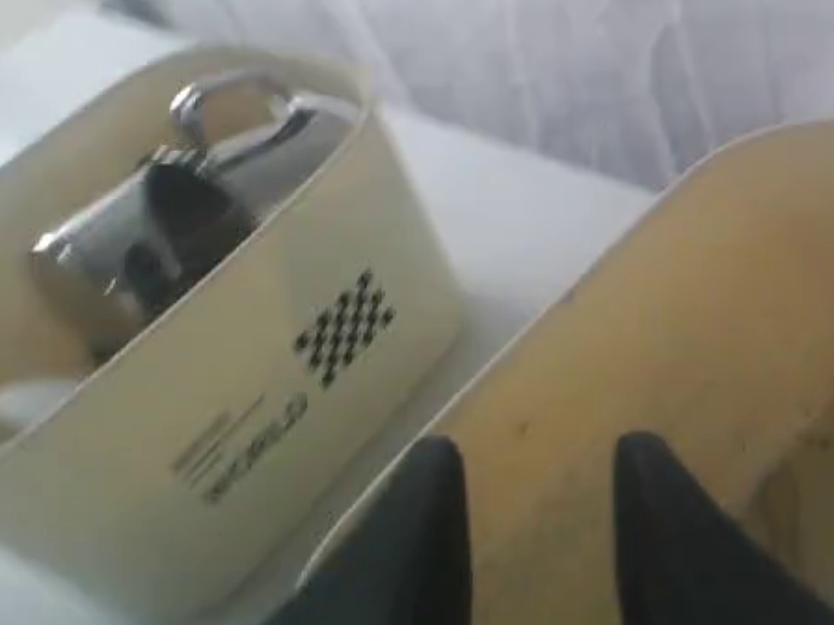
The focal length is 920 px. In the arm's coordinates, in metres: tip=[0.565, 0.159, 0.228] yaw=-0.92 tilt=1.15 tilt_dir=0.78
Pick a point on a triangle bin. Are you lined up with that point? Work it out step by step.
Triangle bin: at (818, 283)
Going straight down, the gripper lands: below the picture
Offset right in the picture ≈ 0.073 m
Offset up in the picture ≈ 0.173 m
Picture right, in the arm's axes = (cos(yaw), sin(yaw)) = (cos(-0.92), sin(-0.92)) = (0.606, -0.796)
Picture up, in the arm's axes = (-sin(yaw), cos(yaw)) = (0.796, 0.606)
Move = offset right × picture right + offset up × picture up = 0.073 × (0.606, -0.796) + 0.173 × (0.796, 0.606) = (0.182, 0.047) m
Target = tip + move = (0.565, 0.159) + (0.182, 0.047) = (0.747, 0.206) m
Length of the move = √(0.182² + 0.047²) = 0.188 m
Lined up (within 0.02 m)? 0.188 ≥ 0.02, so no
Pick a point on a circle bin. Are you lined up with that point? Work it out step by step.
Circle bin: at (205, 397)
Going straight down, the gripper lands: below the picture
Offset right in the picture ≈ -0.156 m
Offset up in the picture ≈ 0.144 m
Picture right, in the arm's axes = (cos(yaw), sin(yaw)) = (cos(-0.92), sin(-0.92)) = (0.606, -0.796)
Picture up, in the arm's axes = (-sin(yaw), cos(yaw)) = (0.796, 0.606)
Move = offset right × picture right + offset up × picture up = -0.156 × (0.606, -0.796) + 0.144 × (0.796, 0.606) = (0.020, 0.211) m
Target = tip + move = (0.565, 0.159) + (0.020, 0.211) = (0.585, 0.370) m
Length of the move = √(0.020² + 0.211²) = 0.212 m
Lined up (within 0.02 m)? 0.212 ≥ 0.02, so no
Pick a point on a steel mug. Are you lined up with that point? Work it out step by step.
Steel mug: at (187, 209)
Going straight down, the gripper lands: below the picture
Offset right in the picture ≈ -0.177 m
Offset up in the picture ≈ 0.233 m
Picture right, in the arm's axes = (cos(yaw), sin(yaw)) = (cos(-0.92), sin(-0.92)) = (0.606, -0.796)
Picture up, in the arm's axes = (-sin(yaw), cos(yaw)) = (0.796, 0.606)
Move = offset right × picture right + offset up × picture up = -0.177 × (0.606, -0.796) + 0.233 × (0.796, 0.606) = (0.078, 0.282) m
Target = tip + move = (0.565, 0.159) + (0.078, 0.282) = (0.643, 0.441) m
Length of the move = √(0.078² + 0.282²) = 0.293 m
Lined up (within 0.02 m)? 0.293 ≥ 0.02, so no
